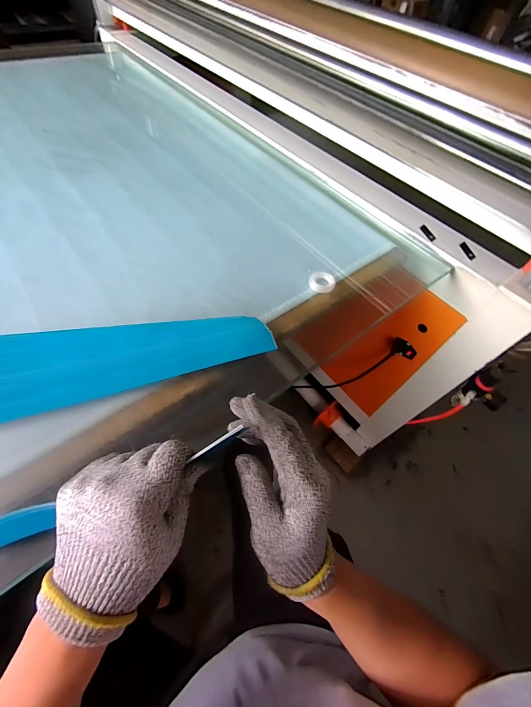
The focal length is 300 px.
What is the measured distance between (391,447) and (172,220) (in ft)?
3.37

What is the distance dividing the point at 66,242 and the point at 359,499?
3.663ft

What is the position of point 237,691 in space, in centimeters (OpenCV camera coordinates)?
(-2.9, 35.7, 31.8)

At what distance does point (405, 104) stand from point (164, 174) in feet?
1.51

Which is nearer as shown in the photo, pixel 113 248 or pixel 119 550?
pixel 119 550

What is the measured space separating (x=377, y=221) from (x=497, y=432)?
104.7 cm

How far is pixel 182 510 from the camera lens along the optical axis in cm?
21.6

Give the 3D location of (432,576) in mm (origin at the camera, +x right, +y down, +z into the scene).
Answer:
(531, 711, 959)

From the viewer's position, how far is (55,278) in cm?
44.3

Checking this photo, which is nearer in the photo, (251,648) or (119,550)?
(119,550)

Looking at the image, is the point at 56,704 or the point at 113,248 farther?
the point at 113,248

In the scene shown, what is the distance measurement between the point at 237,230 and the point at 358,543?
1.05 metres

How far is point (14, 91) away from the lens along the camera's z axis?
76.8 centimetres

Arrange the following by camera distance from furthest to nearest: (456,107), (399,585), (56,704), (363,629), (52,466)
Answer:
(399,585), (456,107), (52,466), (363,629), (56,704)

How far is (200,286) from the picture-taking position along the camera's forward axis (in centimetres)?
45.9

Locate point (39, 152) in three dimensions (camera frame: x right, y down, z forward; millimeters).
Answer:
(-458, -408, 610)

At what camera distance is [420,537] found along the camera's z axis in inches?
39.90

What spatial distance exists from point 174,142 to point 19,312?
559mm

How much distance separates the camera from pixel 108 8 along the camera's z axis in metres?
1.02

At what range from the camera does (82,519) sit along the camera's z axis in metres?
0.19

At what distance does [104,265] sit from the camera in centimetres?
46.5

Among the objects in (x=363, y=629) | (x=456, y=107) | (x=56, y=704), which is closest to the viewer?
(x=56, y=704)

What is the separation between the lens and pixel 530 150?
1.316 feet
